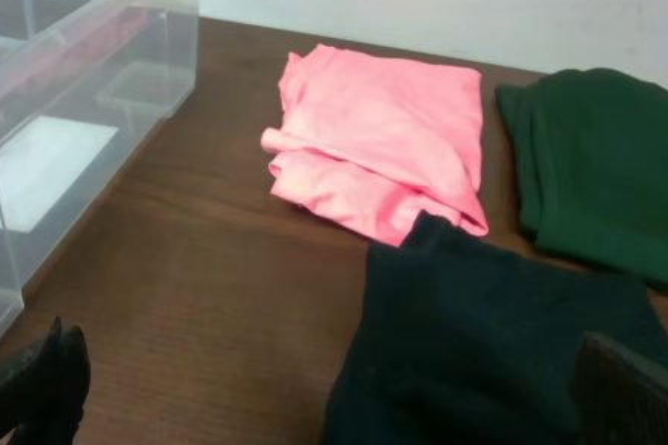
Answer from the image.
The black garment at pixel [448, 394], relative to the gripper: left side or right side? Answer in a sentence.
The black garment at pixel [448, 394] is positioned to the gripper's right.
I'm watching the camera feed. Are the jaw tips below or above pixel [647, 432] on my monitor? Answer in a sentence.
The jaw tips appear above pixel [647, 432] in the frame.
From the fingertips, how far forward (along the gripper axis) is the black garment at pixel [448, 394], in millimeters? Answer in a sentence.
Along the gripper's pointing direction, the black garment at pixel [448, 394] lies ahead of the fingertips by 92 millimeters.
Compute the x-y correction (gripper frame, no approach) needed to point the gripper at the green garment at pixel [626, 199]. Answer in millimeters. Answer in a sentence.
In the tool frame, pointing the fingers straight at the green garment at pixel [626, 199] calls for a shift of 206 millimeters right and 76 millimeters down.
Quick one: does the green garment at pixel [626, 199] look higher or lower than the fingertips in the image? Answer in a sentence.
The green garment at pixel [626, 199] is higher in the image.
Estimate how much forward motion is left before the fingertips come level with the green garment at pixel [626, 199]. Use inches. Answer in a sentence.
The gripper's remaining advance to be level with the green garment at pixel [626, 199] is 9.3 inches.
